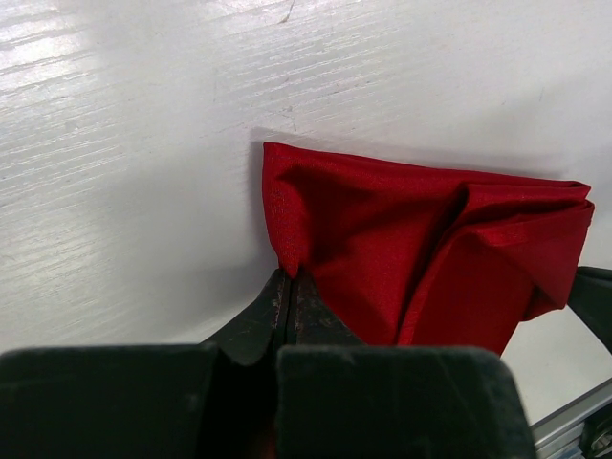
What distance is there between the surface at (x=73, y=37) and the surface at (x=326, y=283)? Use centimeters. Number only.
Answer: 11.7
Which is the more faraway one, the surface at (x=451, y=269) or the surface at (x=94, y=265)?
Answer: surface at (x=451, y=269)
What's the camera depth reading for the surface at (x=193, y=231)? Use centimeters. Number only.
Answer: 13.0
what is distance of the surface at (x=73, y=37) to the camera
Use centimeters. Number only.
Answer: 9.5
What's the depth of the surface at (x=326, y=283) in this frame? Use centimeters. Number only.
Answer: 15.8
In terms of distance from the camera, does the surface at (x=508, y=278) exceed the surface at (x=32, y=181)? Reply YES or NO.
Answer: YES
